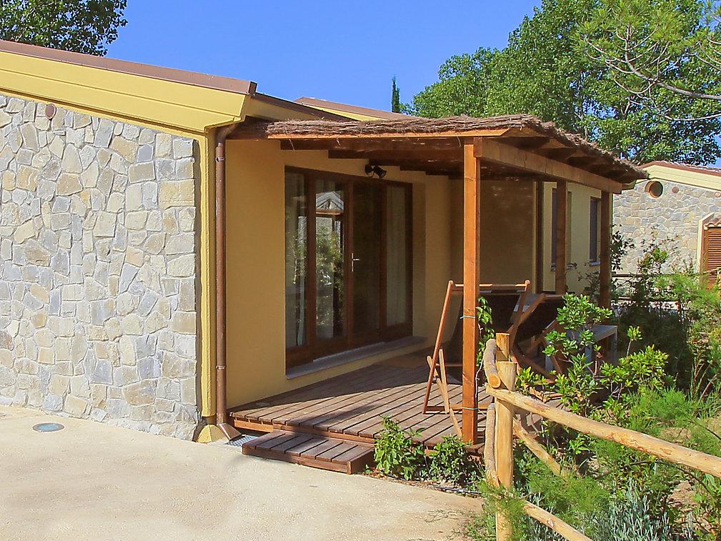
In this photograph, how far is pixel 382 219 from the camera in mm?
10466

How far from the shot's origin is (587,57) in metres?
7.06

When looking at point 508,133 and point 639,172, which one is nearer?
point 508,133

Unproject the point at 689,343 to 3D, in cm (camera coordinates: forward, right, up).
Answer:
(976, 339, -77)

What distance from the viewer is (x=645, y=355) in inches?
210

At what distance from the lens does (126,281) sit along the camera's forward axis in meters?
7.41

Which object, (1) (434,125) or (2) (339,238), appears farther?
(2) (339,238)

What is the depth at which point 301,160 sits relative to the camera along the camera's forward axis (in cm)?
837

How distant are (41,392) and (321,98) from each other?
572 cm

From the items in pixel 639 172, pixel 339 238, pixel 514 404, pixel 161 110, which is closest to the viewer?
pixel 514 404

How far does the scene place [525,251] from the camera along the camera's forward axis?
43.9ft

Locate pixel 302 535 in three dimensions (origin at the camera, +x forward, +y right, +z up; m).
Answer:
(5.14, -0.35, -1.57)

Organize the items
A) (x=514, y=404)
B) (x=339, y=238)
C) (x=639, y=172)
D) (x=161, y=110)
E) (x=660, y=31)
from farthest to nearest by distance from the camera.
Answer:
(x=639, y=172), (x=339, y=238), (x=161, y=110), (x=660, y=31), (x=514, y=404)

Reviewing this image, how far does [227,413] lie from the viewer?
728 cm

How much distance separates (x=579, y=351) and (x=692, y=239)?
20.7 meters

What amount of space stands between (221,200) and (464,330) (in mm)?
2183

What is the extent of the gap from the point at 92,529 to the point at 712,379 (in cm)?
574

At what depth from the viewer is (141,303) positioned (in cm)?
731

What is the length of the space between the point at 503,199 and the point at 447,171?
2401mm

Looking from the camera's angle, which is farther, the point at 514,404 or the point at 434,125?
the point at 434,125

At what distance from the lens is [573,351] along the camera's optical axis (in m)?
6.25

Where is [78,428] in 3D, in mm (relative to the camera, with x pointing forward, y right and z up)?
(7504, -2528, -1418)

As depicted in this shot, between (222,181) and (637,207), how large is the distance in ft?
69.8
